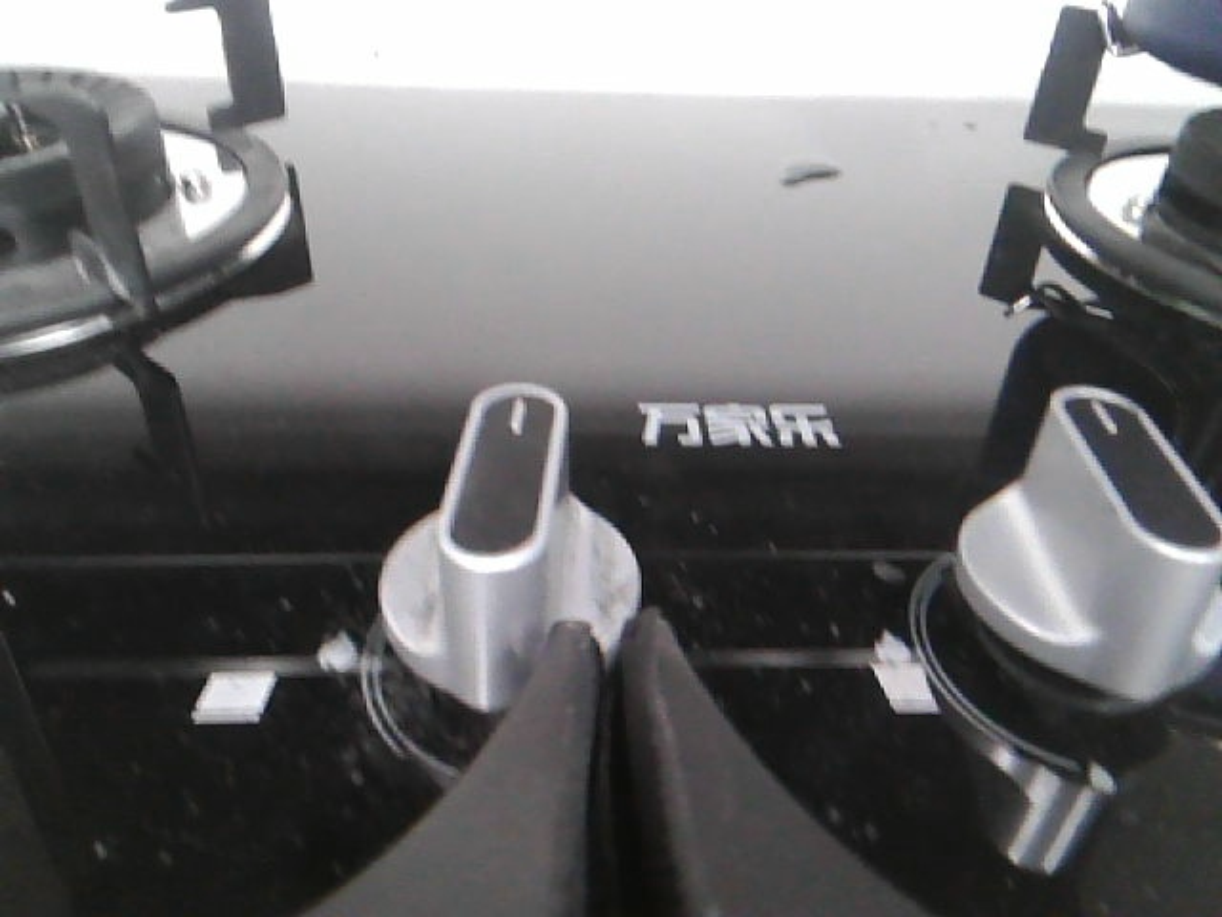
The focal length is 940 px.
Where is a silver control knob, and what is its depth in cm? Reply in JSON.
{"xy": [510, 558], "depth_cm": 13.6}
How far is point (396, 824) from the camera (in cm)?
14.6
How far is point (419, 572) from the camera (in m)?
0.158
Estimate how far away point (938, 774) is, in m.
0.155
